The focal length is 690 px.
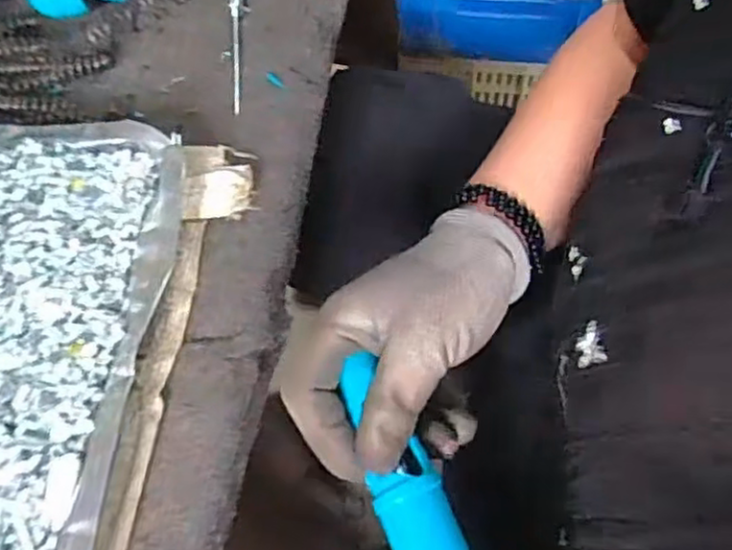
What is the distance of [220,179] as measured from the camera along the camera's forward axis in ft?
1.237

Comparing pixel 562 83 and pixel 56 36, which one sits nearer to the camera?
pixel 562 83

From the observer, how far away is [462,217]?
0.349m

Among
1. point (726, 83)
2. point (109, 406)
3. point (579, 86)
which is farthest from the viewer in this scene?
point (579, 86)

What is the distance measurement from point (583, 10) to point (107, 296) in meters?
0.577

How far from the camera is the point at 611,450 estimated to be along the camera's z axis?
264mm

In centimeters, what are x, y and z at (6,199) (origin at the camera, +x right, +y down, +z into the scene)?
(-18.1, -4.0, 34.8)

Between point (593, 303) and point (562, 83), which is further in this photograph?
point (562, 83)

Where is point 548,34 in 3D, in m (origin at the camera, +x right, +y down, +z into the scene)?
(0.201, -0.266, 0.724)

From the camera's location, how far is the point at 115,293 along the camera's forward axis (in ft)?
1.121

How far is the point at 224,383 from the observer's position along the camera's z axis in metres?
0.341

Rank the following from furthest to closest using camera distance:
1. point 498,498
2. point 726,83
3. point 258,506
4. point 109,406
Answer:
1. point 258,506
2. point 498,498
3. point 109,406
4. point 726,83

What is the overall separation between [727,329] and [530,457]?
0.628 ft

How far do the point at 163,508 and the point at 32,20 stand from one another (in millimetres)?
325

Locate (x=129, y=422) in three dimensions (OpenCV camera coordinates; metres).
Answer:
(-0.109, 0.066, 0.334)

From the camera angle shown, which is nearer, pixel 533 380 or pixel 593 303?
pixel 593 303

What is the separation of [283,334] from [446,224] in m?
0.105

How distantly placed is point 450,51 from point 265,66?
41.0 cm

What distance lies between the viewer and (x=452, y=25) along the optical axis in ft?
2.380

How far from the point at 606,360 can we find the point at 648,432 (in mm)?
32

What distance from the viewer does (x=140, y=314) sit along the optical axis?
334mm

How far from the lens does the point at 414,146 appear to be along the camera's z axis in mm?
517

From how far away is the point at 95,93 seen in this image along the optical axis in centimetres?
41.7
